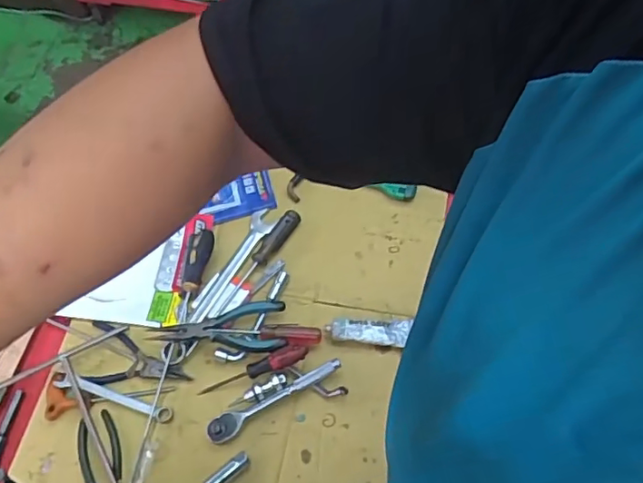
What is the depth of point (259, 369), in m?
0.76
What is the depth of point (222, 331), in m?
0.77
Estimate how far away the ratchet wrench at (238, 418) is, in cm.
75.0
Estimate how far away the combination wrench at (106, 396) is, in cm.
76.3
